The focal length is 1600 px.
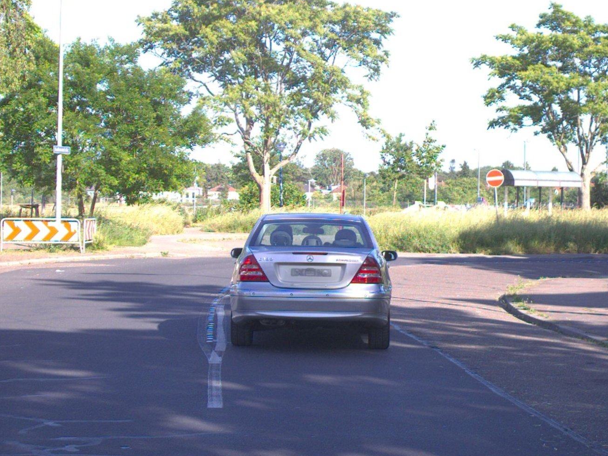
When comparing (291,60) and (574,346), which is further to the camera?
(291,60)

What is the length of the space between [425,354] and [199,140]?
35243mm

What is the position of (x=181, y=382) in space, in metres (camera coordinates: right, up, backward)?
(-1.04, -1.30, -13.59)

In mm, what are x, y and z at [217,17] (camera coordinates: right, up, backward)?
(-3914, 9418, -72180)

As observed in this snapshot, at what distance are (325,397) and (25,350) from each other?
15.7 feet

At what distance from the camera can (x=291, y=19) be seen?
226 ft

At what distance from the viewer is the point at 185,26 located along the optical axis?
7184 centimetres

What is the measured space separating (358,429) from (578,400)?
8.98 feet

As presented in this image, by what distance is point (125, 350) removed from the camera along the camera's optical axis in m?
16.4

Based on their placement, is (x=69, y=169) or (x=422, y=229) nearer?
(x=69, y=169)

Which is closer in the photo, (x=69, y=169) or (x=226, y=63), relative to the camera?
(x=69, y=169)

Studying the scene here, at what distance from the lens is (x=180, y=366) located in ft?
49.0

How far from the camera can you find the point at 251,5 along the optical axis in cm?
7135

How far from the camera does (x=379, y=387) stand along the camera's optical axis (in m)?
13.5

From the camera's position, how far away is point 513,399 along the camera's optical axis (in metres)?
12.8

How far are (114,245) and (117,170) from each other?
4.70m

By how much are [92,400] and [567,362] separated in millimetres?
5758

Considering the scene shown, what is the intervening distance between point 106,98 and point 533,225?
14967 millimetres

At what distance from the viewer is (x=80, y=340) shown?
17639 mm

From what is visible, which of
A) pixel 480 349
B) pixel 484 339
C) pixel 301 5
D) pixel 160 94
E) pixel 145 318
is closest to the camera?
pixel 480 349

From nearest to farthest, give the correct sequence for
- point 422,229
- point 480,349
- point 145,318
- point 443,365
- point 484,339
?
point 443,365 → point 480,349 → point 484,339 → point 145,318 → point 422,229

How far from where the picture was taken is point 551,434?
1090cm

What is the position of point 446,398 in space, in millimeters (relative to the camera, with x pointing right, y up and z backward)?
(1137, -1354, -12795)
